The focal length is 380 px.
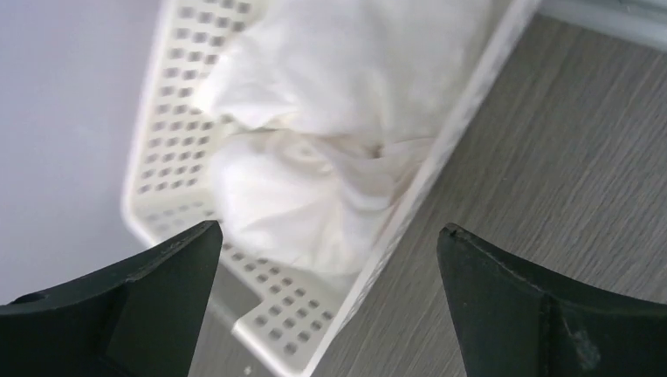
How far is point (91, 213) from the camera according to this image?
0.302 metres

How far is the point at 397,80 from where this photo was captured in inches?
8.35

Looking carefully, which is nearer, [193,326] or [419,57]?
[193,326]

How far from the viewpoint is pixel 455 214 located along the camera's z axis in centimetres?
25.4

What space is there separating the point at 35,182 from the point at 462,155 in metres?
0.289

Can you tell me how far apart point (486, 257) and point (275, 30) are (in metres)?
0.186

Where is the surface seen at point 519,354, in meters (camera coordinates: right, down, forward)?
(0.042, 0.038, 0.086)

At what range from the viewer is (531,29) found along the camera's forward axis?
0.215m

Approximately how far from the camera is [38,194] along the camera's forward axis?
0.858 feet

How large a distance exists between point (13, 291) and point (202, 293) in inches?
9.82

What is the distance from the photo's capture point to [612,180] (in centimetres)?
20.7

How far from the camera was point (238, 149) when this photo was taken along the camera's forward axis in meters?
0.248

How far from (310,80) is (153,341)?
165 millimetres

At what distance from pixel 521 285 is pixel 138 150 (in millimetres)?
278

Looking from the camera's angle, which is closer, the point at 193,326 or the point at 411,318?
the point at 193,326

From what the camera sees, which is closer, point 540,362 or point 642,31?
point 540,362

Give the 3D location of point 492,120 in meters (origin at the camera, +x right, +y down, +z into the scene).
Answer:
(0.099, -0.042, 0.233)

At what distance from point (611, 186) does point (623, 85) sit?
0.055 meters

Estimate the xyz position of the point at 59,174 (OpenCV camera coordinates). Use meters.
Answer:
(-0.195, -0.010, 0.267)

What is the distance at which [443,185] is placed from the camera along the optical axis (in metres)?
0.255

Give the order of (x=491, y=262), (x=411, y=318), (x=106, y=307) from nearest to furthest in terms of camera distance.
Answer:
1. (x=106, y=307)
2. (x=491, y=262)
3. (x=411, y=318)

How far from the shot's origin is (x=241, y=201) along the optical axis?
0.830 feet

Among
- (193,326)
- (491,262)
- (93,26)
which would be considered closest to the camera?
(491,262)
